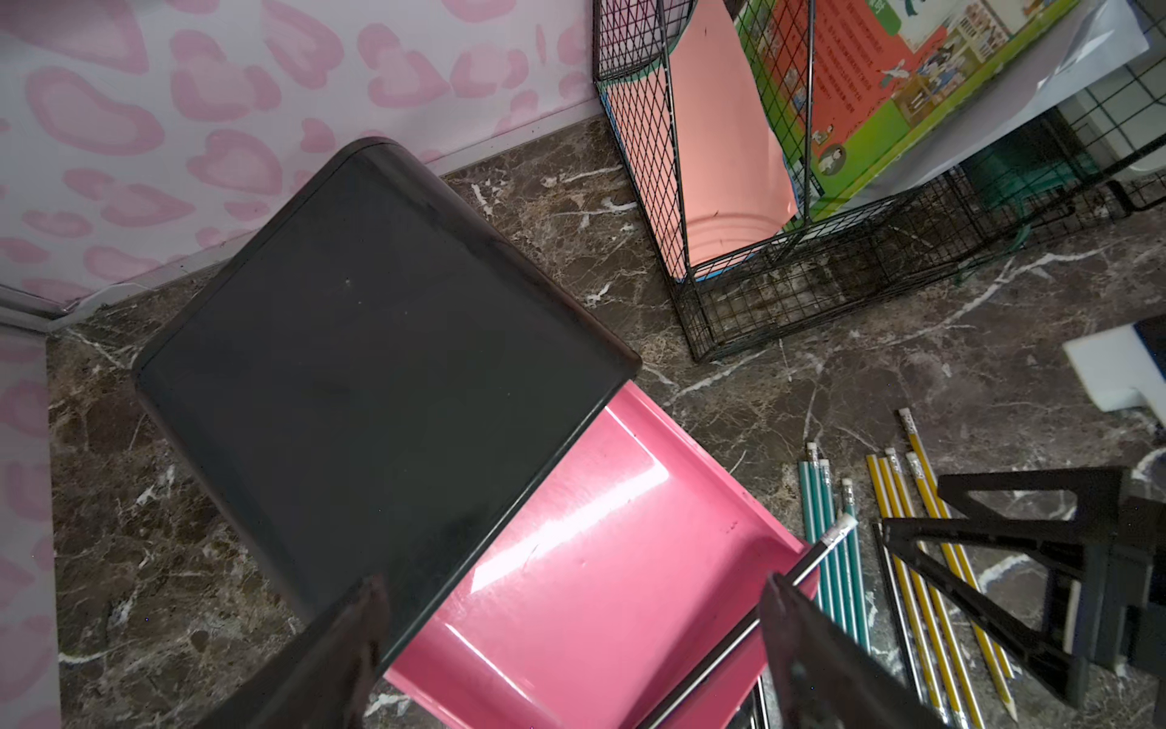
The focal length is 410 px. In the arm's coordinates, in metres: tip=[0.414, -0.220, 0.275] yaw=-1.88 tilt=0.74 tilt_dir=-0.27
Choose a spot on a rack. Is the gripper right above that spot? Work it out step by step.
Rack: pixel (835, 264)
Spot straight below the gripper: (580, 530)
Gap right in the picture ~ 0.236 m
Gap up in the picture ~ 0.205 m
Picture right, in the arm's axes = (cos(yaw), sin(yaw)) = (cos(-1.88), sin(-1.88)) = (-0.304, -0.953)
Picture up, in the arm's axes = (-sin(yaw), cos(yaw)) = (0.953, -0.304)
Move = gap right * picture right + gap up * picture up = 0.236 * (-0.304, -0.953) + 0.205 * (0.953, -0.304) = (0.124, -0.287) m
New position = tip + move = (0.414, -0.220) + (0.124, -0.287) = (0.538, -0.507) m
Length of the move = sqrt(0.124**2 + (-0.287)**2) = 0.313 m
Lined up (within 0.02 m)? 0.313 >= 0.02, so no
